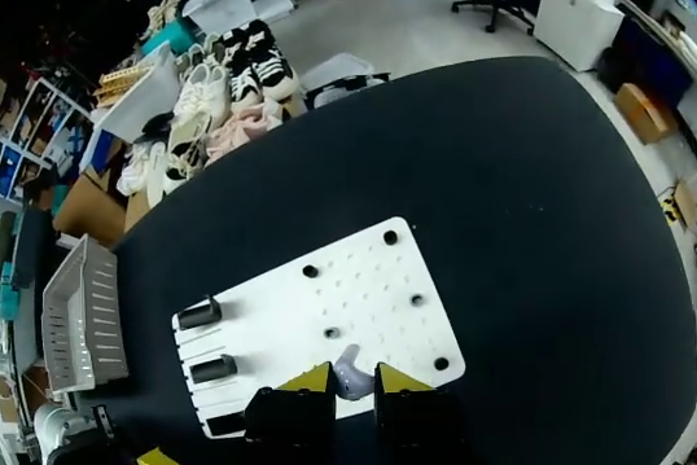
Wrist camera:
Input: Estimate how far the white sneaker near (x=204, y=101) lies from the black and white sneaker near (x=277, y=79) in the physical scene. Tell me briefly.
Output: Looks like 248 millimeters.
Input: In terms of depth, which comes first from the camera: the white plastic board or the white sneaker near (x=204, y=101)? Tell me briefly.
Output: That would be the white plastic board.
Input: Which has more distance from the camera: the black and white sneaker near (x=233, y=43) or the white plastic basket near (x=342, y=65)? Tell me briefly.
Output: I'd go with the white plastic basket.
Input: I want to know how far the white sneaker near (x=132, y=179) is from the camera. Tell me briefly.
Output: Roughly 671 millimeters from the viewpoint.
